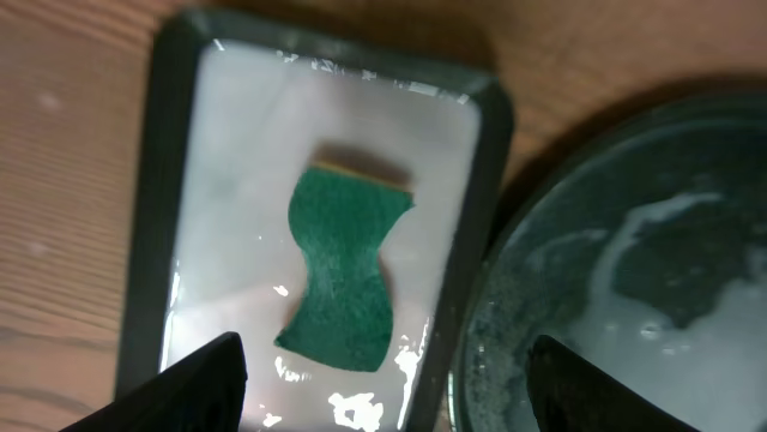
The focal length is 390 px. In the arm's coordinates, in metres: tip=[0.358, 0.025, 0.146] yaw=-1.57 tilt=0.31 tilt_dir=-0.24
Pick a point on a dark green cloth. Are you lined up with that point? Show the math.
Dark green cloth: at (344, 211)
Spot straight below the gripper: (368, 240)
Offset right in the picture: about -0.013 m
Offset up in the picture: about 0.017 m
Picture right, in the arm's axes = (cos(yaw), sin(yaw)) = (cos(-1.57), sin(-1.57)) = (0.001, -1.000)
Picture up, in the arm's axes = (-sin(yaw), cos(yaw)) = (1.000, 0.001)
Move = offset right * picture right + offset up * picture up = -0.013 * (0.001, -1.000) + 0.017 * (1.000, 0.001) = (0.017, 0.013) m
Goal = tip + move = (0.358, 0.025) + (0.017, 0.013) = (0.375, 0.038) m
Distance to move = sqrt(0.017^2 + 0.013^2) = 0.021 m
Lined up (within 0.02 m)? 0.021 >= 0.02, so no
